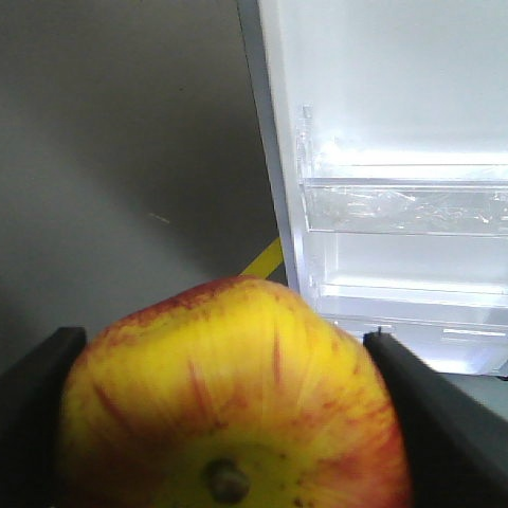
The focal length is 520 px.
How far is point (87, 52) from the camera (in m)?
2.01
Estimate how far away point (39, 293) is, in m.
1.40
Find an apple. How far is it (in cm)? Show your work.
Position in the image: (222, 396)
Opposite edges: (62, 392), (386, 392)
Size in pixels = 386 − 62 = 324 px
Actual size ≈ 5.5 cm
Distance from the camera = focal length × actual size / size in pixels = 520 × 5.5 / 324 = 8.8 cm
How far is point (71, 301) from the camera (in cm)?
136.2
